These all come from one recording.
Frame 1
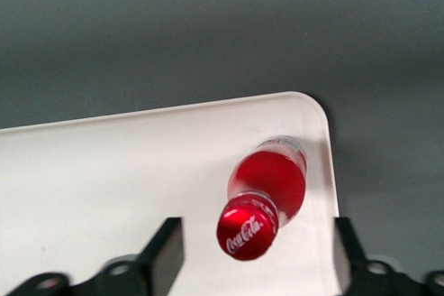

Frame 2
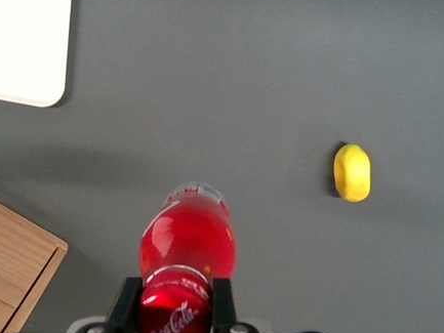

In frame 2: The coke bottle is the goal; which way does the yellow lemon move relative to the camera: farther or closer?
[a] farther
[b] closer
[b] closer
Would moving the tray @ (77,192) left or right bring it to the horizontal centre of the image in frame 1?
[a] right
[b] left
[a] right
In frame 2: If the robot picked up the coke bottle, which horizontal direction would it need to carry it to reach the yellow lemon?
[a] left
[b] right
[b] right
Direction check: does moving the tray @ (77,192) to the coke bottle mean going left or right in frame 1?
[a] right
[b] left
[a] right
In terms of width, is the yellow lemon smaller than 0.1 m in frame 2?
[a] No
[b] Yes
[b] Yes
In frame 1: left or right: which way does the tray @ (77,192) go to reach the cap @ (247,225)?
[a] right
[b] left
[a] right
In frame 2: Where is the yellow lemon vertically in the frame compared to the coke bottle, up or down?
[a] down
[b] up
[b] up
